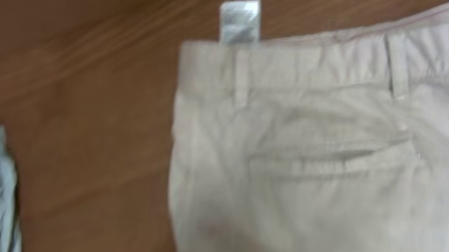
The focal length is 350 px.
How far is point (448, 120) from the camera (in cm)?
30.4
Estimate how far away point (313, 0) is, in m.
0.33
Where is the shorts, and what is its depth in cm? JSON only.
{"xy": [336, 216], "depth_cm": 31.2}
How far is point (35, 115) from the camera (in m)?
0.35
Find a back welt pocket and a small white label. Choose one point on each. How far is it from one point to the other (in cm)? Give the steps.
Back welt pocket: at (329, 156), depth ≈ 31.6 cm
Small white label: at (240, 21), depth ≈ 33.3 cm
Difference in the image plane ≈ 15.5 cm
Depth difference = 33.3 − 31.6 = 1.7 cm
Total distance = √(difference in the image plane² + depth difference²) = √(15.5² + 1.7²) = 15.6 cm
